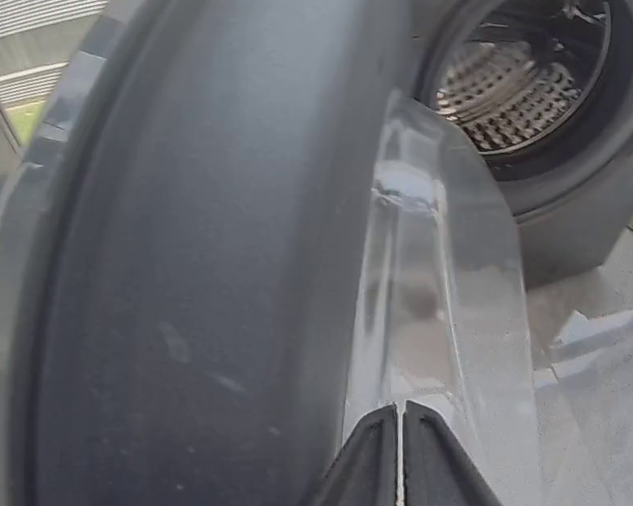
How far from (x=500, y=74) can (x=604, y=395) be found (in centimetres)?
59.1

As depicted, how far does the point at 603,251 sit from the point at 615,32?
468mm

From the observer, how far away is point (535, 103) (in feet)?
1.842

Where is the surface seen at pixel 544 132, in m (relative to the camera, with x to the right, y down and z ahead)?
(0.335, -0.174, 0.547)

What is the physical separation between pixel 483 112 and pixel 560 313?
0.423m

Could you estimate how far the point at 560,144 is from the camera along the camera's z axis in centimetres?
53.1

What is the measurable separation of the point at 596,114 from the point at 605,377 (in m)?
0.469

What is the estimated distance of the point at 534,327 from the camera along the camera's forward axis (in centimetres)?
72.6

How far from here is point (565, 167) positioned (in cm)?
51.8

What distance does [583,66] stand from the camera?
0.488 metres

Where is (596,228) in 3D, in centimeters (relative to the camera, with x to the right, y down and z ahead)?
(48.6, -3.0, 63.8)

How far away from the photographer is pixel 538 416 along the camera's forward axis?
2.046ft

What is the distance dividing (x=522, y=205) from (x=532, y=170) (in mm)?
54

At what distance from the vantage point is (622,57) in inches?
16.02

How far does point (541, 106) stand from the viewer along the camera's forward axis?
55.3cm

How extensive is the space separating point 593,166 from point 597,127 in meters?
0.061

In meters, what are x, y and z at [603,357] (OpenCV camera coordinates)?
(0.515, 0.212, 0.663)

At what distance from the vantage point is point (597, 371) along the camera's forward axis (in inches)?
25.60
